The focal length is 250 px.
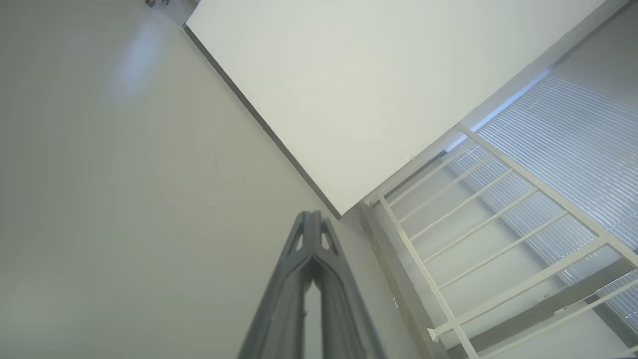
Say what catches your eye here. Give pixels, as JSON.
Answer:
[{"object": "smooth grey floor", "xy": [124, 199]}, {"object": "white railing", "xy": [473, 224]}, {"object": "plain white wall", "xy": [374, 74]}]

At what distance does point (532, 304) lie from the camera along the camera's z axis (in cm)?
97.3

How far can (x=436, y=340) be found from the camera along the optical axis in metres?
1.09

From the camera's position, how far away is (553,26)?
94.5 cm

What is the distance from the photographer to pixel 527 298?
3.255ft

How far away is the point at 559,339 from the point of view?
2.871 ft
